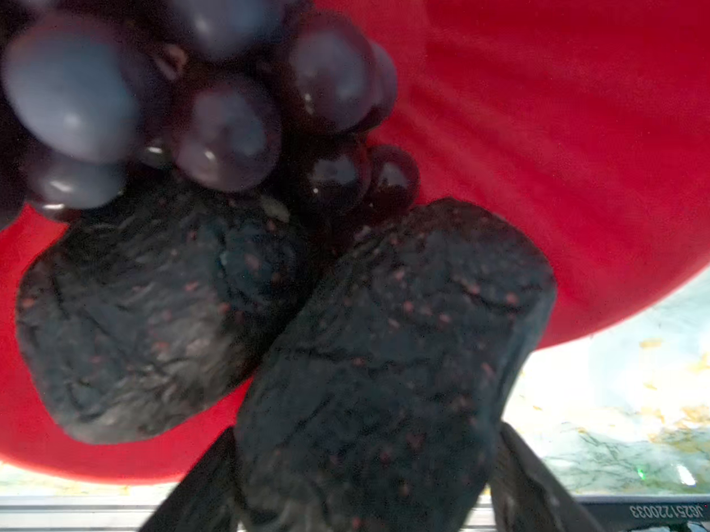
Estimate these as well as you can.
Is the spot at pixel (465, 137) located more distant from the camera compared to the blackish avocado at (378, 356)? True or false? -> True
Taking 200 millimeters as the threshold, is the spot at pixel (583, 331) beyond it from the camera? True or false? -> False
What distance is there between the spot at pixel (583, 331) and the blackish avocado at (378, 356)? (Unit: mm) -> Roughly 51 millimeters in a straight line.
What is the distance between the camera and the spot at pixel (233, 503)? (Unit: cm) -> 8.6 centimeters from the camera.
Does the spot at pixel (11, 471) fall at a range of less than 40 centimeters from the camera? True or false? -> True
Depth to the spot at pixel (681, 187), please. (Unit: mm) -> Maybe 75 millimeters.
